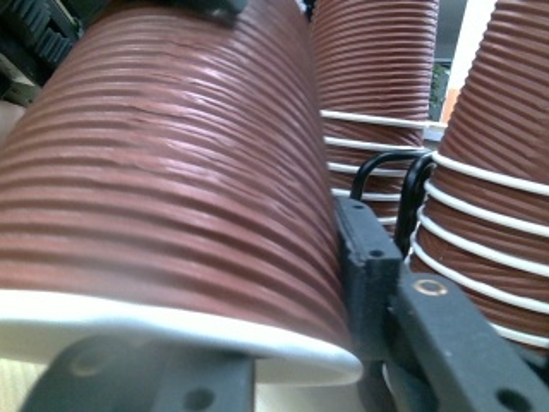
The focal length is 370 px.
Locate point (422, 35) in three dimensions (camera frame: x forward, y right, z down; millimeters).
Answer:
(202, 81, -93)

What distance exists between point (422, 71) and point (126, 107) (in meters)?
0.18

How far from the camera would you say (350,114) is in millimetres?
199

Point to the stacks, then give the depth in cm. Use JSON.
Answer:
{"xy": [530, 172], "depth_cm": 13.1}

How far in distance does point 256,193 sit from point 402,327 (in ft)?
0.13

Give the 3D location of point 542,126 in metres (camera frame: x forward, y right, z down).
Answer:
(0.129, 0.093, -0.028)

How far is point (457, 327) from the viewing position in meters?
0.06

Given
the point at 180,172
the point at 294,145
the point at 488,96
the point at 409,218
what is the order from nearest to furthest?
the point at 180,172, the point at 294,145, the point at 488,96, the point at 409,218

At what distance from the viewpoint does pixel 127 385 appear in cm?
5.1

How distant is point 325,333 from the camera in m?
0.07

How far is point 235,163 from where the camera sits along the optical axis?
0.07 m

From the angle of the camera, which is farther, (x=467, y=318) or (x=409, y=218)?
(x=409, y=218)

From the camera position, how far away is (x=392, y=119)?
0.20 meters

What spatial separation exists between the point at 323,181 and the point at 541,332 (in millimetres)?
117

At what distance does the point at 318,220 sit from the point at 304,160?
14 mm

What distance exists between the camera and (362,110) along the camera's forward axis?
0.20 m

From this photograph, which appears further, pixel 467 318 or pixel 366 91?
pixel 366 91

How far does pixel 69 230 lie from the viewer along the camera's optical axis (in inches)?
2.14
